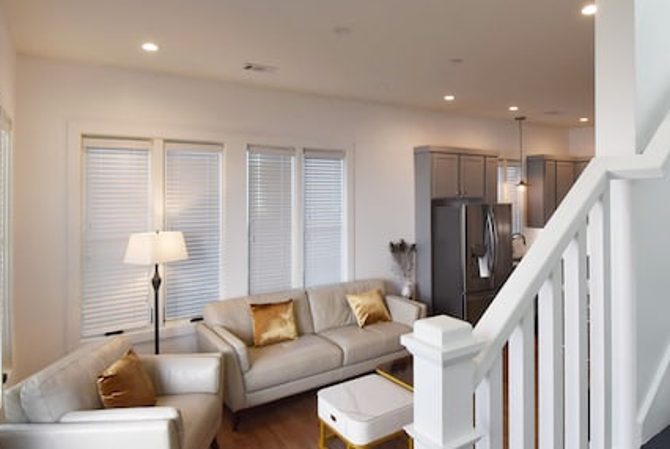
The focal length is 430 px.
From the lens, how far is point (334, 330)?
442 centimetres

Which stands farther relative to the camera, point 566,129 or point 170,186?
point 566,129

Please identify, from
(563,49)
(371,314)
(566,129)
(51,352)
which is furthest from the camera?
(566,129)

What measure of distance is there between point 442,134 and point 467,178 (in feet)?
2.33

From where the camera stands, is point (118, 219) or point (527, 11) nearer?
point (527, 11)

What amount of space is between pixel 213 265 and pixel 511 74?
336 centimetres

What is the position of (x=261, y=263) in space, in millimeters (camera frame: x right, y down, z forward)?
(-724, 387, 4578)

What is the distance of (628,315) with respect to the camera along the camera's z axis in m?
1.15

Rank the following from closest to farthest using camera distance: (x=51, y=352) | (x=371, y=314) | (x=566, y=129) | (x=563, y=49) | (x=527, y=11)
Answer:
(x=527, y=11) < (x=563, y=49) < (x=51, y=352) < (x=371, y=314) < (x=566, y=129)

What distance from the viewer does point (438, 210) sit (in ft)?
17.0

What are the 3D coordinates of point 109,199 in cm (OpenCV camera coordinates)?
(-191, -23, 392)

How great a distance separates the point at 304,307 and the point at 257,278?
0.57 metres

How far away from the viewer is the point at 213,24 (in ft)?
9.10

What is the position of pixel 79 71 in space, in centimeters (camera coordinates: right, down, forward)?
(-208, -127, 371)

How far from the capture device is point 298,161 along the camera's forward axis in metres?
4.67

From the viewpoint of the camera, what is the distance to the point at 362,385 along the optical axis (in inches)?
128

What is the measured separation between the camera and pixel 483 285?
504cm

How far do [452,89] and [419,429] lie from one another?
13.3ft

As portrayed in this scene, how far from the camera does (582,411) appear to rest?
1.07 metres

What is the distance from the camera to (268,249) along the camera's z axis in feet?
15.1

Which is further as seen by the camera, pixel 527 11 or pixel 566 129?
pixel 566 129

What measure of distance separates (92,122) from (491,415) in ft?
12.8

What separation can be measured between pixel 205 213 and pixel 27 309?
1498 mm
